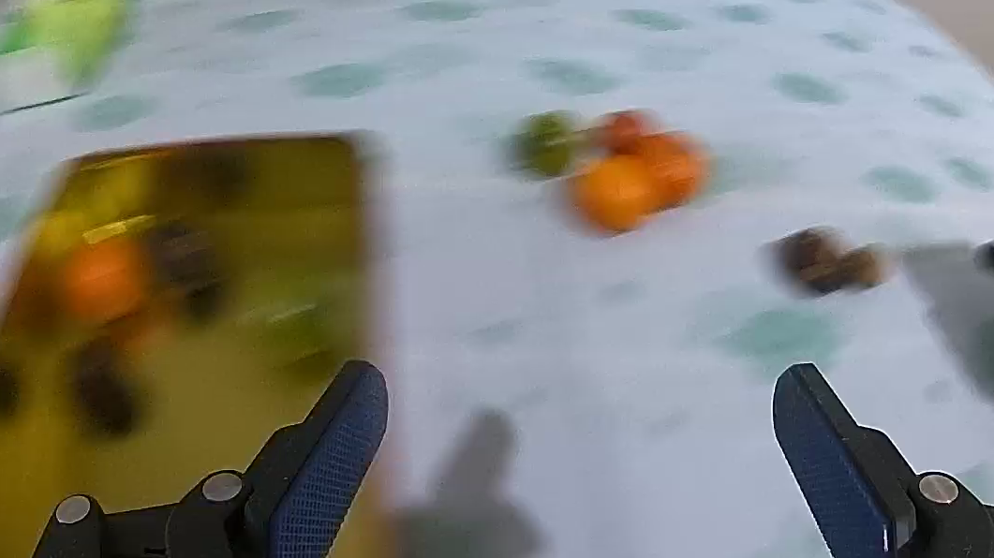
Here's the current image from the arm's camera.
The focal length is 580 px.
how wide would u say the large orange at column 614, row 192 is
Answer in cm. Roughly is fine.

Approx. 4 cm

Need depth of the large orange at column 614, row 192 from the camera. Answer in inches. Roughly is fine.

Approx. 11 in

